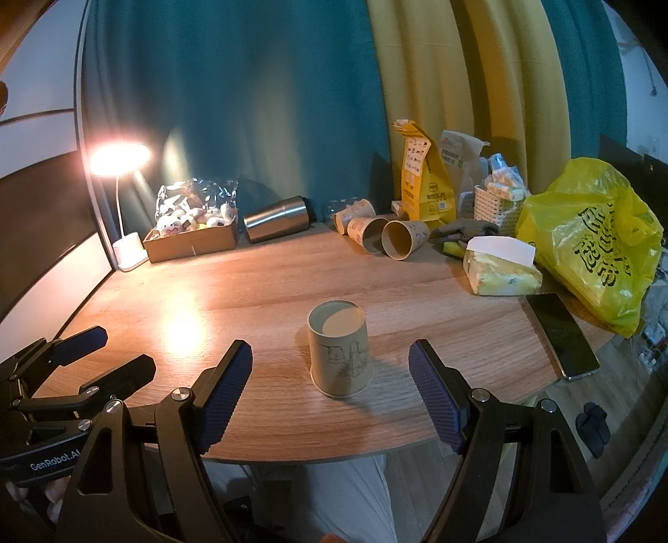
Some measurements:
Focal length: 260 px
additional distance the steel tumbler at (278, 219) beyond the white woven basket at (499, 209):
0.175 m.
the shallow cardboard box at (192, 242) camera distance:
0.560 m.
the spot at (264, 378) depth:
0.273 m.
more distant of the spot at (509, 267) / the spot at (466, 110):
The spot at (466, 110).
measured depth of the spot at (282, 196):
0.682 m.
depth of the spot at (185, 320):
0.367 m.
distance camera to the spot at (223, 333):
0.341 m.
